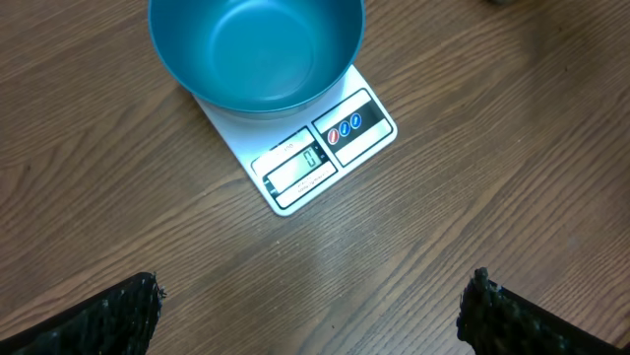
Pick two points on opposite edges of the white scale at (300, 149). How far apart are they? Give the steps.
Real size ≈ 15.1 cm
Edge pixels: (239, 160), (361, 75)
Size in the image = √((361 - 239)² + (160 - 75)²) = 149 px
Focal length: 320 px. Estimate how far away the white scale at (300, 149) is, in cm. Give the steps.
Distance from the camera = focal length × real size / size in the image = 320 × 15.1 / 149 = 32.4 cm
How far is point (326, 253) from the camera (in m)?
0.319
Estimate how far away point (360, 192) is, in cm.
33.1
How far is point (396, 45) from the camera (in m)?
0.363
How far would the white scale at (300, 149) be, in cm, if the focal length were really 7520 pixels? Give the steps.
Distance from the camera = focal length × real size / size in the image = 7520 × 15.1 / 149 = 762.1 cm
